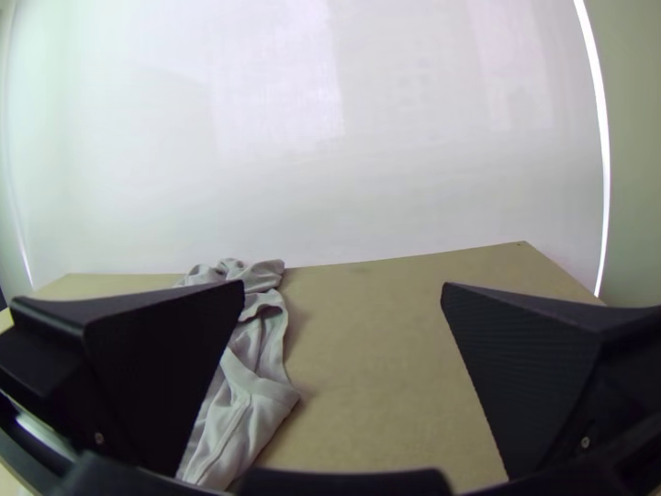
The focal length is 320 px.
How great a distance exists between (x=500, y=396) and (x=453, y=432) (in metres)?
0.169

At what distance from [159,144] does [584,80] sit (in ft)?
3.048

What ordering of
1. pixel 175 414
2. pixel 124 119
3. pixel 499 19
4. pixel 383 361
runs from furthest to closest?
pixel 124 119, pixel 499 19, pixel 383 361, pixel 175 414

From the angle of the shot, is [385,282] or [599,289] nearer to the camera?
[385,282]

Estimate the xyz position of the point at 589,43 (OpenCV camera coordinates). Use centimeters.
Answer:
(56.3, -42.0, 39.3)

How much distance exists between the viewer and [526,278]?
0.382 meters

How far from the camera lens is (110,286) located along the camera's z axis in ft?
1.973

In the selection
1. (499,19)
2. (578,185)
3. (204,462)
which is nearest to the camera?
(204,462)

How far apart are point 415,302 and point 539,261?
22.0 cm

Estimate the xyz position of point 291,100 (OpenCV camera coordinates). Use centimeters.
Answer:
(-7.3, -26.5, 52.4)

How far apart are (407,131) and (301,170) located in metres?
0.204

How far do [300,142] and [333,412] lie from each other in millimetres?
453

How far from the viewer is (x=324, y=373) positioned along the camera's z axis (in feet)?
0.978

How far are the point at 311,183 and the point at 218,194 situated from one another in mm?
192

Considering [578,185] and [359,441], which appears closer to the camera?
[359,441]

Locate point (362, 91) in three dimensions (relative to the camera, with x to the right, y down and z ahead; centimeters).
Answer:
(5.5, -27.4, 50.5)

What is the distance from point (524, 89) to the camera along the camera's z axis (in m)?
0.462

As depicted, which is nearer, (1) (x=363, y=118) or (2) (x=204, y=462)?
(2) (x=204, y=462)

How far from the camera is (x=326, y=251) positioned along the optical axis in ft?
1.968

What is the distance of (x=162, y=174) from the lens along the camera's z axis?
60.3cm

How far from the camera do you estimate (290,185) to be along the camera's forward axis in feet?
1.883

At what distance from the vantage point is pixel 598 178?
491mm

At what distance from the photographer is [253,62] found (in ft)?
1.661
